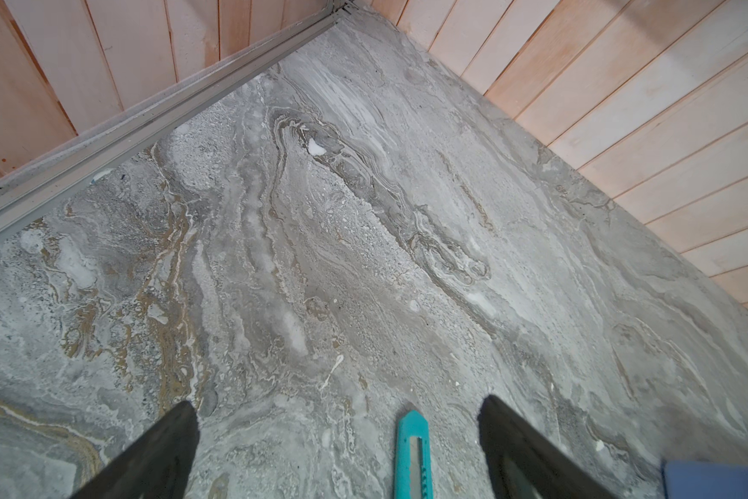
I need the approach-axis distance from the fingertips to the teal utility knife at <412, 448>. 2.7 inches
Figure out whether the teal utility knife at <412, 448> lies left or right of the hand. Right
which way in the cam pic up or down so the jaws face the teal utility knife at <412, 448> Down
